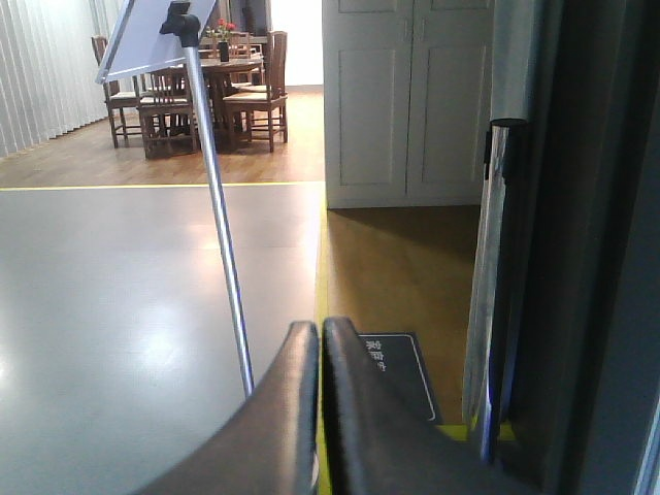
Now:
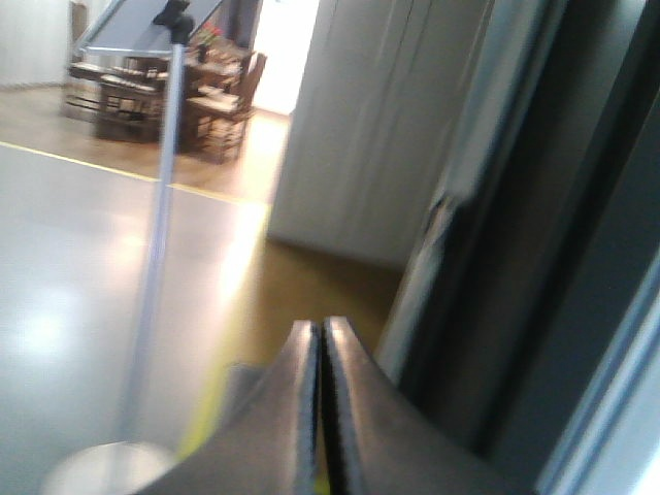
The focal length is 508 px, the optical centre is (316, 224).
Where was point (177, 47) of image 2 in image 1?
[190, 51]
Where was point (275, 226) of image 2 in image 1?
[335, 199]
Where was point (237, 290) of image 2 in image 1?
[316, 268]
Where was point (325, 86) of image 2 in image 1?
[349, 44]
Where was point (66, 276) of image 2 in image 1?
[159, 293]
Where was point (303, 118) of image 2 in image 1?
[335, 86]
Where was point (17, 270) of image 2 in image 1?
[115, 299]
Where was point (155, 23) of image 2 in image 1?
[162, 33]
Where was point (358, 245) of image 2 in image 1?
[424, 195]
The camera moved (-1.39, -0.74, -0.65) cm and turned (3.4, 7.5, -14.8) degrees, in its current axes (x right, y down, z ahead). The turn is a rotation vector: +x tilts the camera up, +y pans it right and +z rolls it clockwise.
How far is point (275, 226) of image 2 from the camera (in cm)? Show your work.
Match in image 1: (335, 199)
Lens distortion: small
Corrected for the turn = (335, 199) rotated by (-3.4, -7.5, 14.8) degrees = (271, 226)
Parallax in x = 271 - 275 = -4 px, too small to triangulate
Estimated depth: about 300.9 cm
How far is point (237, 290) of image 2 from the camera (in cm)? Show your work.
Match in image 1: (316, 268)
Lens distortion: small
Corrected for the turn = (316, 268) rotated by (-3.4, -7.5, 14.8) degrees = (234, 289)
Parallax in x = 234 - 237 = -3 px, too small to triangulate
Estimated depth: about 229.0 cm
